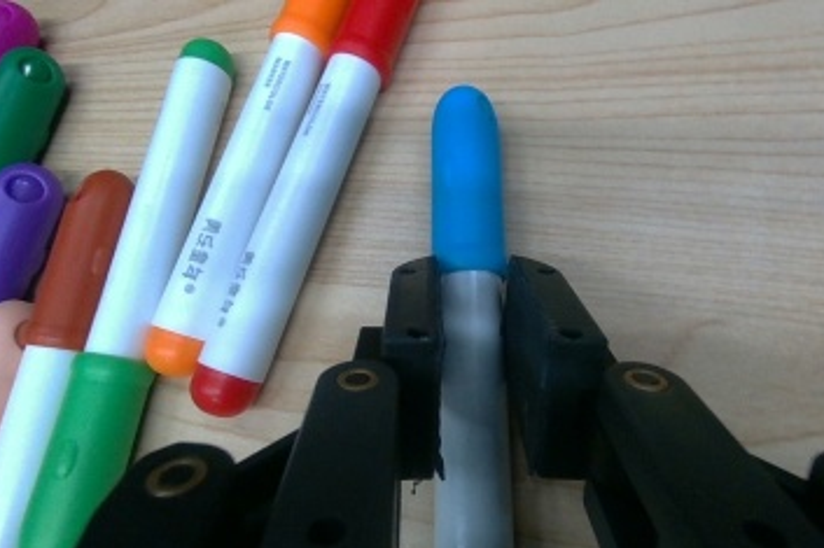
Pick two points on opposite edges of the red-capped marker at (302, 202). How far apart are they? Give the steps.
Real span ≈ 1.3 cm
Edges: (273, 190), (327, 213)
Span in pixels = √((327 − 273)² + (213 − 190)²) = 59 px
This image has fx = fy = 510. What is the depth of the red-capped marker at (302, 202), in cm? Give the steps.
Depth = focal length × real span ÷ span in pixels = 510 × 1.3 ÷ 59 = 11.2 cm
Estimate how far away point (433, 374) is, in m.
0.074
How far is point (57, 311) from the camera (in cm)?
12.0
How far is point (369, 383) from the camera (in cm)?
7.0
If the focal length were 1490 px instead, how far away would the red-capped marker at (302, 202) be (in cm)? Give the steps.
Depth = focal length × real span ÷ span in pixels = 1490 × 1.3 ÷ 59 = 32.8 cm
